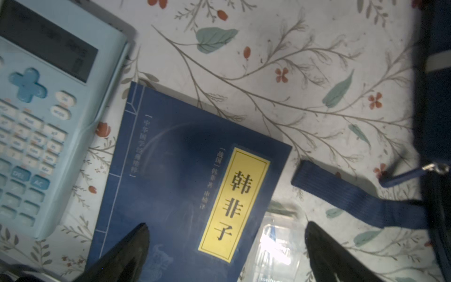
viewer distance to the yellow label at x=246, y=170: 13.0 centimetres.
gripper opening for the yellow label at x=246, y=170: 3.1 centimetres.
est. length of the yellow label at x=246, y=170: 9.4 centimetres.
